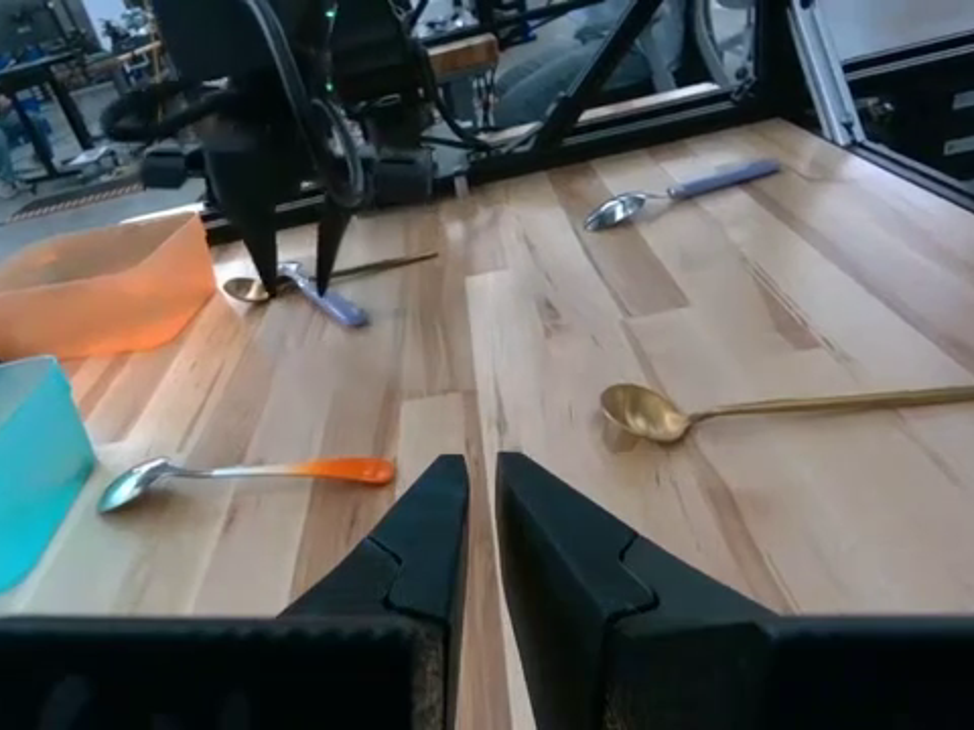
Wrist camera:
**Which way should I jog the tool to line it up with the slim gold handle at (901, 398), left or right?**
right

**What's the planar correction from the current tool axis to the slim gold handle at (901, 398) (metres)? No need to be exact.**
0.20 to the right / 0.05 down

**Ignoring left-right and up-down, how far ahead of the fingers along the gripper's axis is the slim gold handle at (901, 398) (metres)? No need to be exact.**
0.17

